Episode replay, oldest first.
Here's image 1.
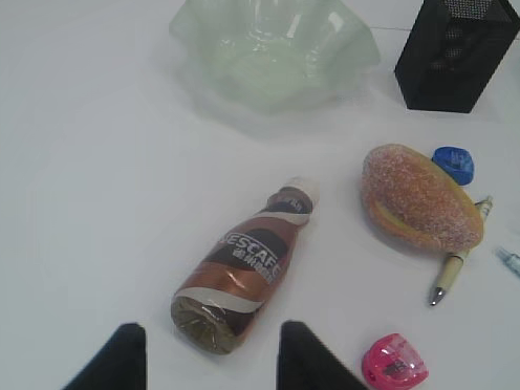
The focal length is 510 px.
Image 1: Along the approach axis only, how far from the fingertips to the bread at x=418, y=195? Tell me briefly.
29.0cm or so.

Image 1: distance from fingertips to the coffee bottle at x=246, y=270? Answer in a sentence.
That's about 23.3cm.

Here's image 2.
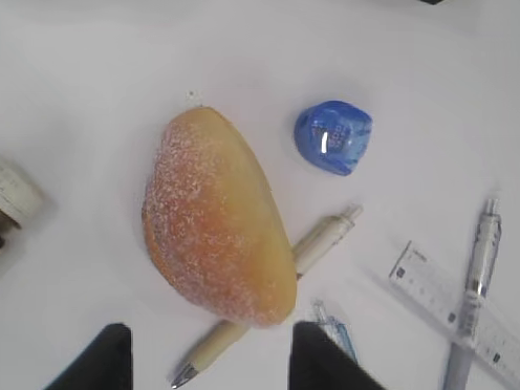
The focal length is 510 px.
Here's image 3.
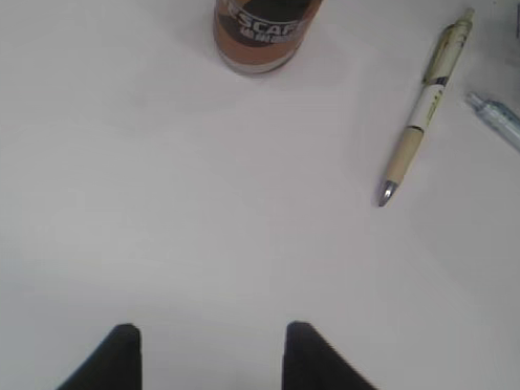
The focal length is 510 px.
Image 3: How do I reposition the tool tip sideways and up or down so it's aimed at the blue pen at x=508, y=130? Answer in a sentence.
The offset is 19.7cm to the right and 0.8cm up.

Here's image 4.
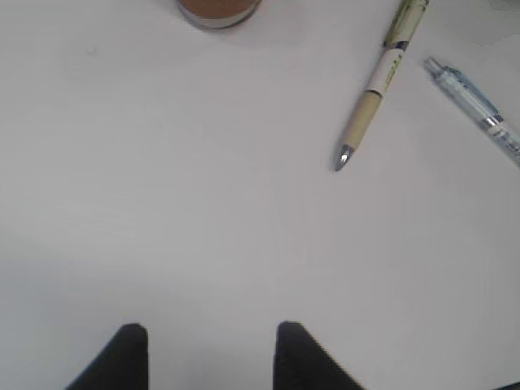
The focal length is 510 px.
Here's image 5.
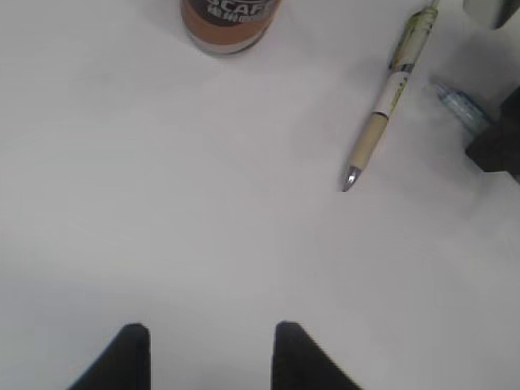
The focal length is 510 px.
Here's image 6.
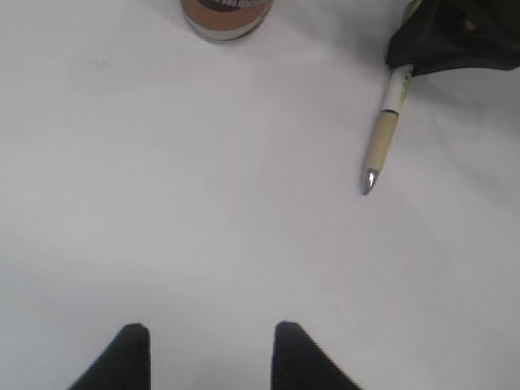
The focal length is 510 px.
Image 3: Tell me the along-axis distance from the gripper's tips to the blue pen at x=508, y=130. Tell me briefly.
Approximately 24.0cm.

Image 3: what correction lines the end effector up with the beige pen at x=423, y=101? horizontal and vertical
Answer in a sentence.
Move 13.9cm to the right and 2.6cm up to align with the beige pen at x=423, y=101.

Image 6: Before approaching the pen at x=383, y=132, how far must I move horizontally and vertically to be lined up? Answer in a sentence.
Go 11.0cm to the right and 1.0cm up.

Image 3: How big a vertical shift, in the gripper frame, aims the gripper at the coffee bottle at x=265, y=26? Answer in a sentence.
I'd say 7.2cm up.

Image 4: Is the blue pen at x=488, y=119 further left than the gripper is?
No.

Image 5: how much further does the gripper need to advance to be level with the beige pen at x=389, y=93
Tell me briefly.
Roughly 24.7cm ahead of the tips.

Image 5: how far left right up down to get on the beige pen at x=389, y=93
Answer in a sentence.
Shift 11.8cm to the right and 3.1cm up.

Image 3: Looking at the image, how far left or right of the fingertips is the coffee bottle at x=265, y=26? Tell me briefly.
Should be 3.0cm to the right.

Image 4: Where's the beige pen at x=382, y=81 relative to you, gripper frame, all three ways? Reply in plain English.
To get to the beige pen at x=382, y=81: 11.0cm to the right, 3.9cm up and 24.1cm forward.

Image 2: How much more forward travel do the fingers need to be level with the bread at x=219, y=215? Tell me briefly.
About 10.6cm, forward only.

